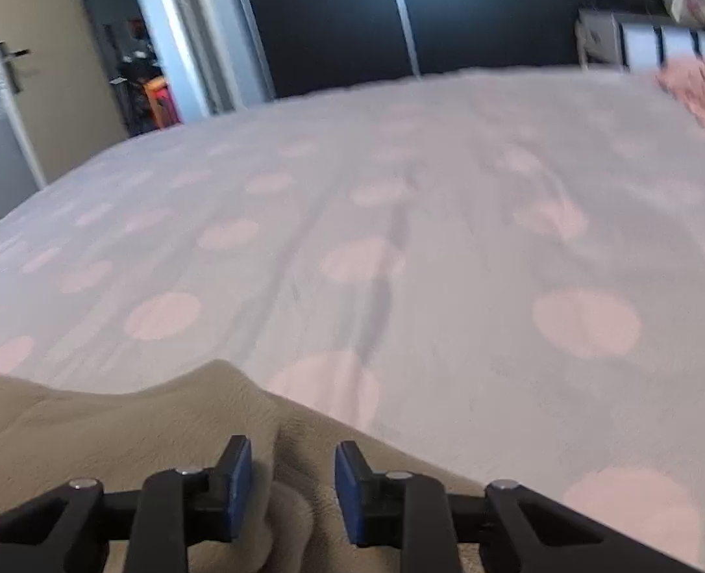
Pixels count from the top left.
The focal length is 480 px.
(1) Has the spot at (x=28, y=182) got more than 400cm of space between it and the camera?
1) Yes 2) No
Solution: 2)
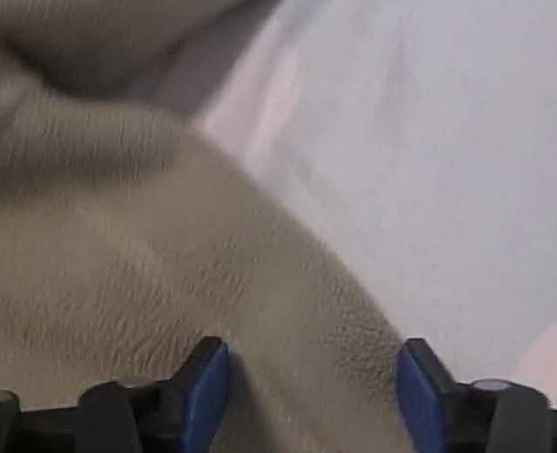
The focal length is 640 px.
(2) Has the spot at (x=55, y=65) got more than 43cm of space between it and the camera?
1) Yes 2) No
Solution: 2)
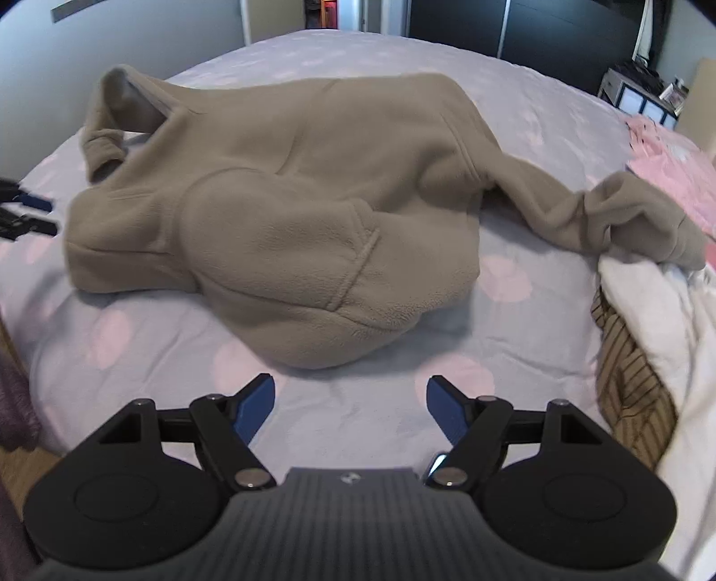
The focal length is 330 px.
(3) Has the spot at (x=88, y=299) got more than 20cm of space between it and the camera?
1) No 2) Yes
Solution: 2)
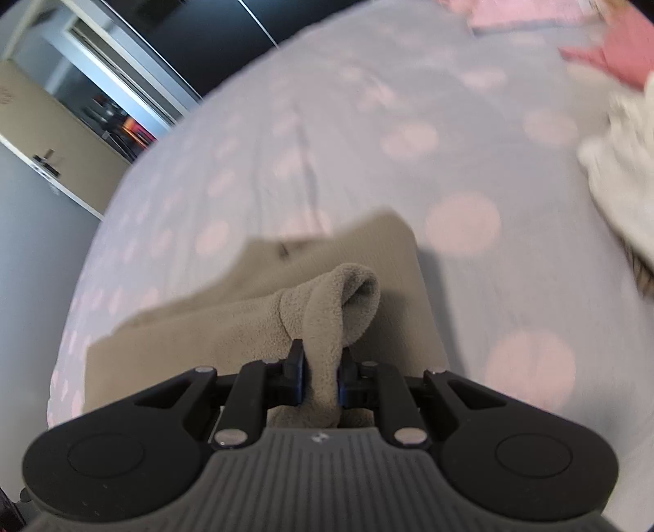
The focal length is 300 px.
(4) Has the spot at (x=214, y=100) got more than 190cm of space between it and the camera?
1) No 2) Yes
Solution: 1)
